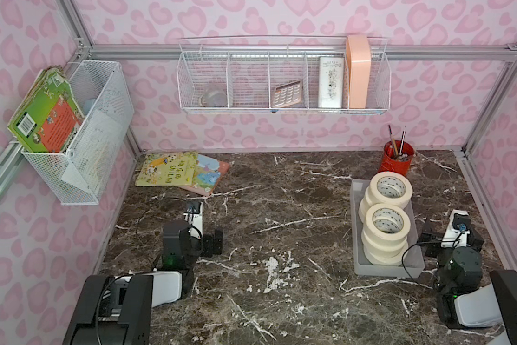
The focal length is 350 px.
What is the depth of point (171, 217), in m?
1.06
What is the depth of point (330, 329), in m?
0.85
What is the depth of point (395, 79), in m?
1.07
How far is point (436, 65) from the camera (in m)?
1.03
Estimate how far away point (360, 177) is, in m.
1.16
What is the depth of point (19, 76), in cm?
74.4
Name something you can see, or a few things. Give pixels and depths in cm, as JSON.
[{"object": "pink box", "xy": [358, 58], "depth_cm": 82.8}, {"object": "pink picture book", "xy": [209, 171], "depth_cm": 116.2}, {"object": "yellow picture book", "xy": [160, 169], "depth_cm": 118.4}, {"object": "small pink calculator", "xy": [288, 94], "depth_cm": 95.8}, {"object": "white patterned card", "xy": [330, 95], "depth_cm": 95.4}, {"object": "long white wire shelf", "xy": [213, 74], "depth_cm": 100.8}]
